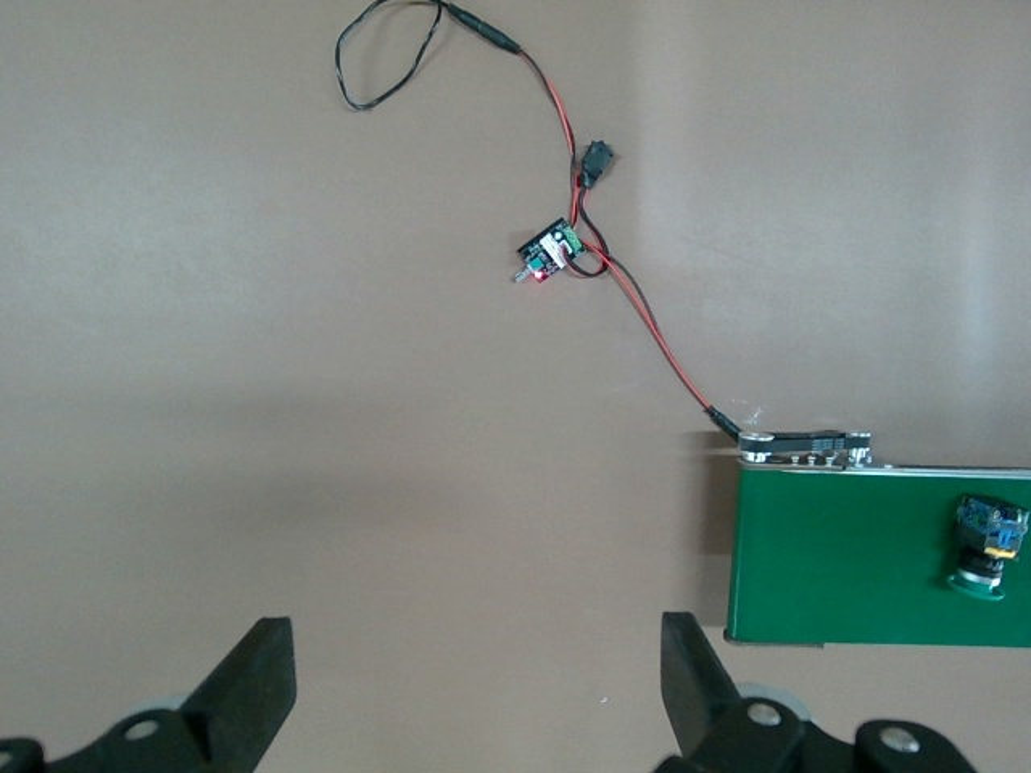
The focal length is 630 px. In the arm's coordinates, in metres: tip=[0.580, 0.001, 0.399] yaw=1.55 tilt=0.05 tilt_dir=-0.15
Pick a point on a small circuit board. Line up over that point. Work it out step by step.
Small circuit board: pixel (556, 245)
Going straight down, the gripper lands at: (512, 400)
Gap right in the image ≈ 0.041 m
Gap up in the image ≈ 0.136 m
Image right, in the arm's axes = (cos(yaw), sin(yaw)) = (cos(1.55), sin(1.55)) = (0.021, 1.000)
Image up, in the arm's axes = (-sin(yaw), cos(yaw)) = (-1.000, 0.021)
Move = gap right * image right + gap up * image up = 0.041 * (0.021, 1.000) + 0.136 * (-1.000, 0.021) = (-0.135, 0.044) m
New position = tip + move = (0.580, 0.001) + (-0.135, 0.044) = (0.445, 0.045) m
Length of the move = sqrt((-0.135)^2 + 0.044^2) = 0.142 m
Lined up already (within 0.02 m)? 0.142 >= 0.02, so no
